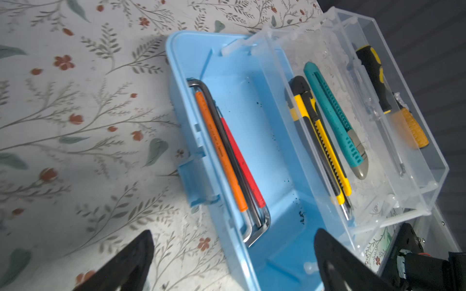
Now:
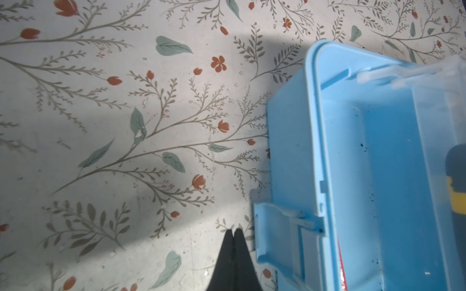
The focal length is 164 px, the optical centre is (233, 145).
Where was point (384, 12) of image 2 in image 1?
[245, 9]
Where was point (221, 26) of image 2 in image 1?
[64, 28]
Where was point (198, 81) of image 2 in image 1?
[38, 80]
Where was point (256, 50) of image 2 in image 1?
[110, 47]
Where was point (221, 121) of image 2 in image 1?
[73, 115]
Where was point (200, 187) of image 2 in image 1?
[51, 179]
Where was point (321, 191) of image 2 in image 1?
moved
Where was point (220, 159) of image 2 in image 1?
[75, 149]
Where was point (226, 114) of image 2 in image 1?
[78, 107]
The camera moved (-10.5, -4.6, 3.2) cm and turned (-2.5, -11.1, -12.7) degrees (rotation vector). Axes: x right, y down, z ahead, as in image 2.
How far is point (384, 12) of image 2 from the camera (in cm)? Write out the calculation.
In image 1: (245, 9)
Lens distortion: small, but non-square pixels can throw off triangulation
Estimated depth ≈ 26.6 cm
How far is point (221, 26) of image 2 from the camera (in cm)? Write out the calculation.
In image 1: (64, 28)
Lens distortion: small, but non-square pixels can throw off triangulation
Estimated depth ≈ 17.2 cm
